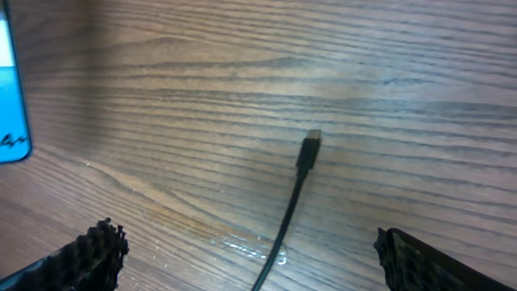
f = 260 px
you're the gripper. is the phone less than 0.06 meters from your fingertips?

no

